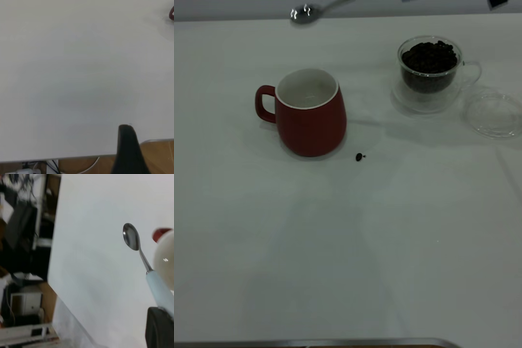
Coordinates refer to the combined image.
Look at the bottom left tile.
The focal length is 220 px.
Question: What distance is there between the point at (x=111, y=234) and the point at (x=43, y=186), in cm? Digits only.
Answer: 80.1

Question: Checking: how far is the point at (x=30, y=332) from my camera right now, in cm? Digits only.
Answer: 152.8

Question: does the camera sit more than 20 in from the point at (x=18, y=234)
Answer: Yes

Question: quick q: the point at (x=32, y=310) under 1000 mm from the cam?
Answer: No

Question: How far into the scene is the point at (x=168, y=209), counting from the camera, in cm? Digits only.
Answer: 38.8

